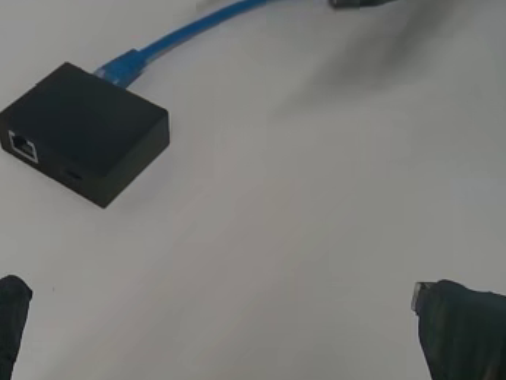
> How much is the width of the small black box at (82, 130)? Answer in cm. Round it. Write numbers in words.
six centimetres
